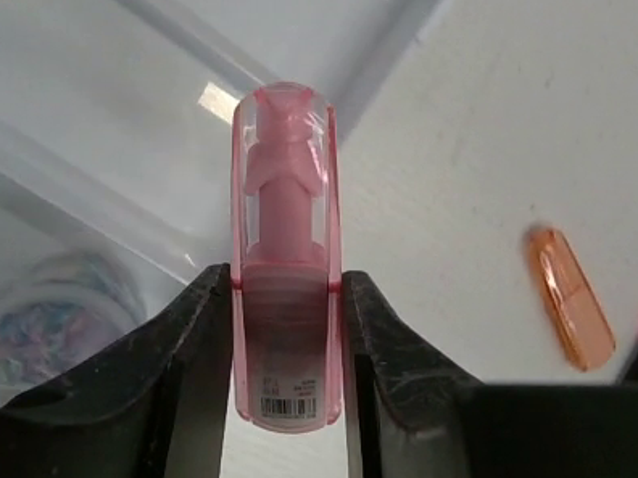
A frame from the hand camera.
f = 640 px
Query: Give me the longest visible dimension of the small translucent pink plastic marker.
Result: In real life, the small translucent pink plastic marker is about 7.8 cm long.
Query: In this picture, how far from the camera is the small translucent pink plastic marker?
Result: The small translucent pink plastic marker appears at a camera distance of 12.9 cm.
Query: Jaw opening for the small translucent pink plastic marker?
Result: For the small translucent pink plastic marker, the width is 2.3 cm.
